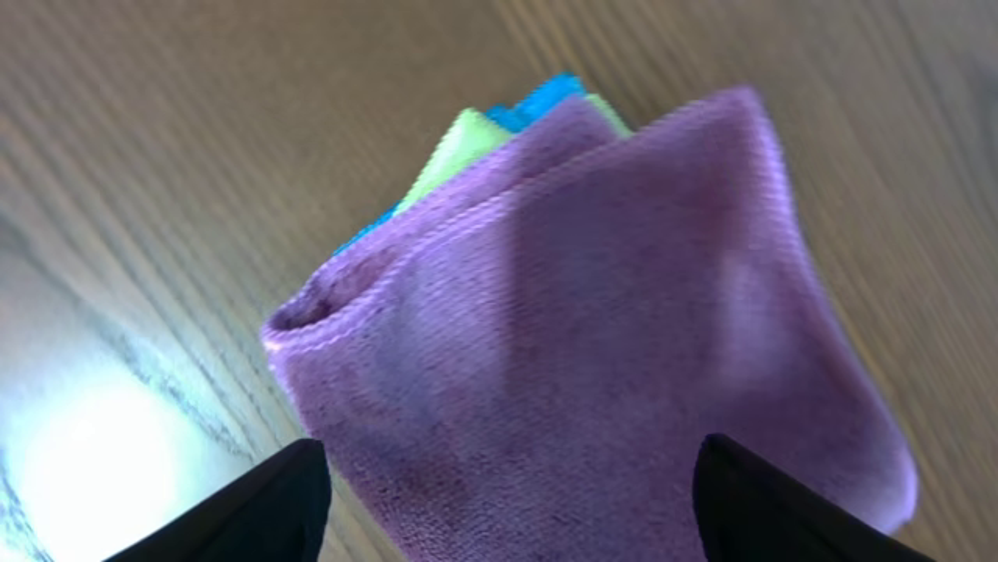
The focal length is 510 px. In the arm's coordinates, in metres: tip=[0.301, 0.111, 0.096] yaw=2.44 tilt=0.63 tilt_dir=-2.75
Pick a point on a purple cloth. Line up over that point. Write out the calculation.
Purple cloth: pixel (573, 320)
Going straight down, the gripper lands at: (454, 426)
Gap right in the image: about 0.026 m
Gap up in the image: about 0.028 m
Image right, in the arm's axes = (cos(yaw), sin(yaw)) = (cos(2.44), sin(2.44)) = (-0.764, 0.645)
Image up, in the arm's axes = (-sin(yaw), cos(yaw)) = (-0.645, -0.764)
Move = gap right * image right + gap up * image up = 0.026 * (-0.764, 0.645) + 0.028 * (-0.645, -0.764) = (-0.038, -0.005) m
Goal = tip + move = (0.301, 0.111) + (-0.038, -0.005) = (0.263, 0.106) m
Distance to move = sqrt((-0.038)^2 + (-0.005)^2) = 0.038 m
Already lined up (within 0.02 m)? 0.038 >= 0.02, so no
